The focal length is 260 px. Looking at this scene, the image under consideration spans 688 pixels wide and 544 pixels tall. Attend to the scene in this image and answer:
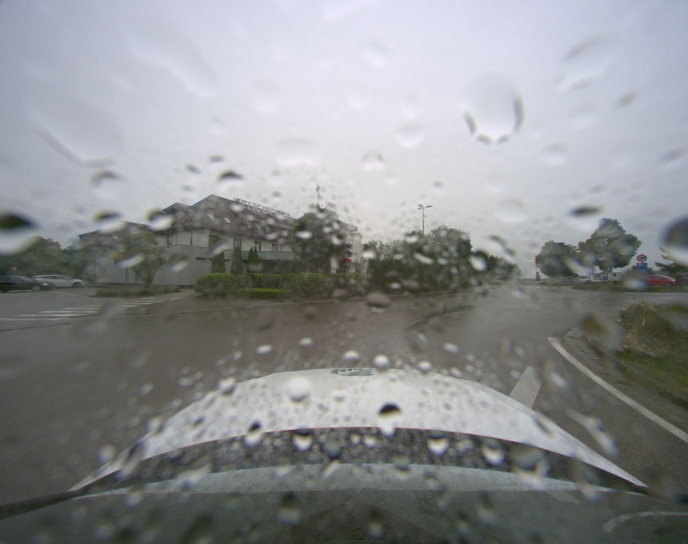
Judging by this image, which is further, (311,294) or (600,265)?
(600,265)

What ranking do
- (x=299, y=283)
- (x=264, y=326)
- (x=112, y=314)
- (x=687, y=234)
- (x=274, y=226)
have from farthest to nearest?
(x=687, y=234), (x=274, y=226), (x=299, y=283), (x=112, y=314), (x=264, y=326)

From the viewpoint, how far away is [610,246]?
2257 cm

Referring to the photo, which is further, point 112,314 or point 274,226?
point 274,226

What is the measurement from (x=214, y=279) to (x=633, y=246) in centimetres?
3339

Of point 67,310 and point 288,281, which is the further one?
point 288,281

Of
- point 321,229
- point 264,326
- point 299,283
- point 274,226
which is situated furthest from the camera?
point 274,226

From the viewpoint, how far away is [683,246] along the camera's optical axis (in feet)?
173

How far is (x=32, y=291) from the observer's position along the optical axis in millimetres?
22458

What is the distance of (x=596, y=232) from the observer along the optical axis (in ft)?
80.6

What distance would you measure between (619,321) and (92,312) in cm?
1610

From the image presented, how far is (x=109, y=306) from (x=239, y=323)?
28.3ft

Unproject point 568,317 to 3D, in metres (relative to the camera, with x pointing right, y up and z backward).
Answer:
(6.95, -1.46, -8.13)

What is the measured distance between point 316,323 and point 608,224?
99.0ft

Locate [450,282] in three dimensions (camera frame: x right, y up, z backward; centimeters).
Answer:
(1058, -124, -2683)

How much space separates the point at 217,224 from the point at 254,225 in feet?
18.1

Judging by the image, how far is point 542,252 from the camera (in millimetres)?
51963

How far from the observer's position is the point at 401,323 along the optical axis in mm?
7516

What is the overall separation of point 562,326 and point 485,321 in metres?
1.83

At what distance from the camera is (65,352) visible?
4.90 metres

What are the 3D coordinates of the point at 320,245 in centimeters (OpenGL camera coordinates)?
(-235, 206, -2105)

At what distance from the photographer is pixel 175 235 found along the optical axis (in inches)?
1179

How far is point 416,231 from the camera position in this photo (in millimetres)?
29180
